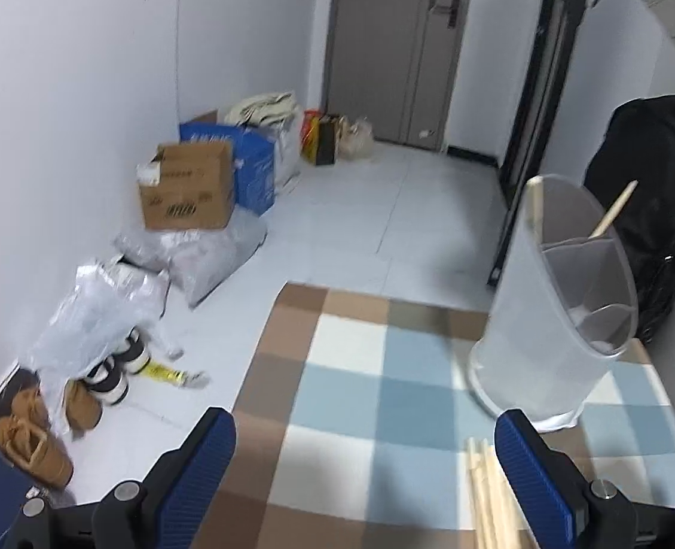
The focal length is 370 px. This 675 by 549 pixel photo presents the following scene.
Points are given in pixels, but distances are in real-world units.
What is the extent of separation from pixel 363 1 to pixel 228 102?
1.298 m

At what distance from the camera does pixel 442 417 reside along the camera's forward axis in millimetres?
263

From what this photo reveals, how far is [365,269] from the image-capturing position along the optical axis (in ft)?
3.805

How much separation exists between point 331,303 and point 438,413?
0.499ft

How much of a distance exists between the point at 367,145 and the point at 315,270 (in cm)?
112.6

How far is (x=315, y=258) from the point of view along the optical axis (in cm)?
118.3

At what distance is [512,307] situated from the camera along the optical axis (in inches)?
8.98

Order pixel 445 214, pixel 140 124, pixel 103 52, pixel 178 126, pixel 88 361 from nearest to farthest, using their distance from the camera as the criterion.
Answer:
pixel 88 361, pixel 103 52, pixel 140 124, pixel 178 126, pixel 445 214

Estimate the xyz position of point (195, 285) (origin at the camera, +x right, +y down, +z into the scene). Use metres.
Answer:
(-0.375, 0.023, 0.926)

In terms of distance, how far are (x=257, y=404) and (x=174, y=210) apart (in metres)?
0.888

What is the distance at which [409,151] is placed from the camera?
2.272 m

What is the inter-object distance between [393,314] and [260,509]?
0.223 meters

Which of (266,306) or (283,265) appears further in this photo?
(283,265)

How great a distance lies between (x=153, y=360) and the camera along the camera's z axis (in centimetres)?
78.3

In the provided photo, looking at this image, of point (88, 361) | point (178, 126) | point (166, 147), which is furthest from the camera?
point (178, 126)

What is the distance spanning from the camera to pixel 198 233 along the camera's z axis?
1.019 metres

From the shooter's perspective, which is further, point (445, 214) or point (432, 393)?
point (445, 214)

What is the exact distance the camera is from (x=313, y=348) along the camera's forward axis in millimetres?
313

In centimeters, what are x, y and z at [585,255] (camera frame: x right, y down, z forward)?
(18.2, -1.9, 22.9)

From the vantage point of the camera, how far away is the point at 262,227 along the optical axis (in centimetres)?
119.9

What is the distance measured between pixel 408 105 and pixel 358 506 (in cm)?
245.5

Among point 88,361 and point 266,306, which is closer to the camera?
point 88,361

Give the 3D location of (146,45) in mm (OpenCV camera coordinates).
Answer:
(-574, -700, 836)
